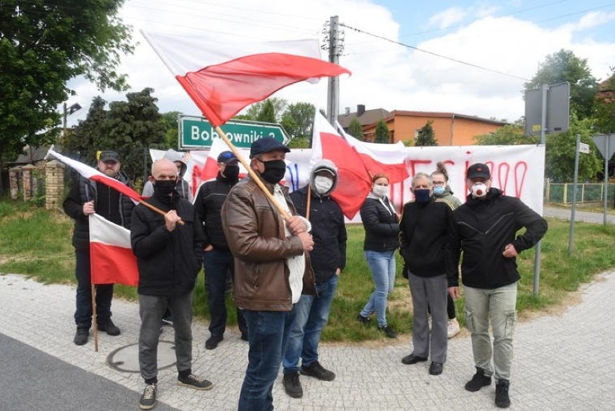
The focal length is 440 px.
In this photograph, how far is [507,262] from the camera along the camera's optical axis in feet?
12.3

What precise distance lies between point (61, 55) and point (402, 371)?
60.5ft

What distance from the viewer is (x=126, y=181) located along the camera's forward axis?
5.20m

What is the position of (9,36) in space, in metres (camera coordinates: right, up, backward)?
(-11.49, 6.52, -17.00)

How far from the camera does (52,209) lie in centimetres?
1493

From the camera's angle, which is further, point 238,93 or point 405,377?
point 405,377

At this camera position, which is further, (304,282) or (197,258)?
(197,258)

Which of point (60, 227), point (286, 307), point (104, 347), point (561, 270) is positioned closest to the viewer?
point (286, 307)

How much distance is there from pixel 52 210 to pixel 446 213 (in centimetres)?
1458

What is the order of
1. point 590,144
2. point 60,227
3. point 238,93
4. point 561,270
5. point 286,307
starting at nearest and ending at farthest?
point 286,307 → point 238,93 → point 561,270 → point 60,227 → point 590,144

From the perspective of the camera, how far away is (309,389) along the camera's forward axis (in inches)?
151

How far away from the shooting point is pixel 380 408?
11.6 ft

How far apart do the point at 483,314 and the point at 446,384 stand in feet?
2.38

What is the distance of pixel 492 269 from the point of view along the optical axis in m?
3.72

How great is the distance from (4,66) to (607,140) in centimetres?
1994

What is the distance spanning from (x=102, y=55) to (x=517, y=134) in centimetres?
2852

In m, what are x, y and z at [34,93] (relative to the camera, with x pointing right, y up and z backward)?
(-10.82, 4.42, -17.45)

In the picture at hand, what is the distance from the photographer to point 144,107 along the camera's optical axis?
851 inches

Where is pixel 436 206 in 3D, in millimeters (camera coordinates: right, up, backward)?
(1220, -10, -4223)

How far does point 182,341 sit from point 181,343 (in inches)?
0.8

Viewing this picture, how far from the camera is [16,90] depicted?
16.6 m

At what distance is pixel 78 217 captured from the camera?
4.78m
